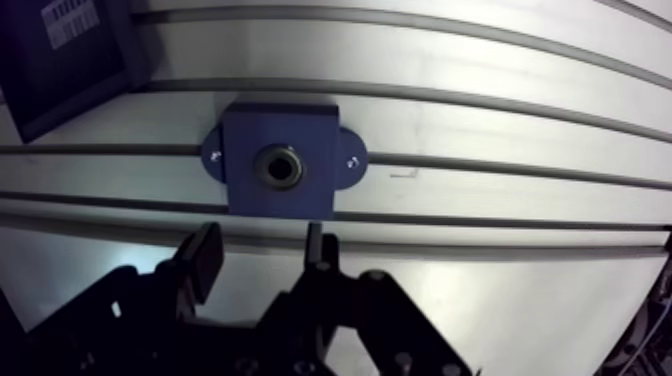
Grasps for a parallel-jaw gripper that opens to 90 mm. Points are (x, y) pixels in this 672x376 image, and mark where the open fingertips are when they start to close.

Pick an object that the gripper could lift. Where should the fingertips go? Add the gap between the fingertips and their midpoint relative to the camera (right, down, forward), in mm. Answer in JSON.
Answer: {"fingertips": [[222, 155], [348, 159]], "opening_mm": 90, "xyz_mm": [-34, -29, 266]}

